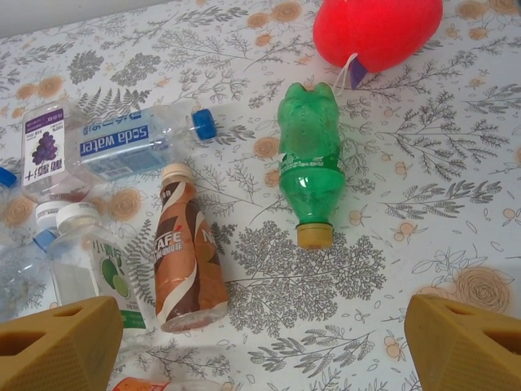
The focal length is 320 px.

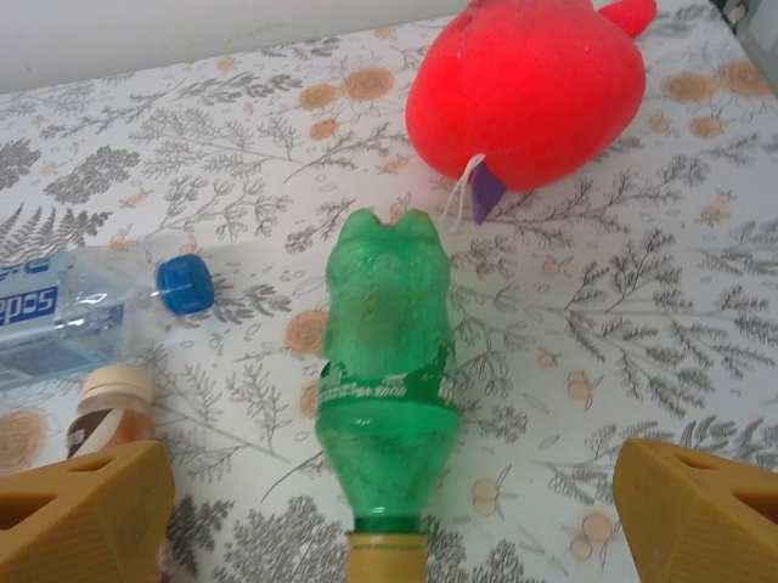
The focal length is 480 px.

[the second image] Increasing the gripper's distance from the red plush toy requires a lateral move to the left.
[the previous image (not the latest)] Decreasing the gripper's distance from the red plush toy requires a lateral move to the right.
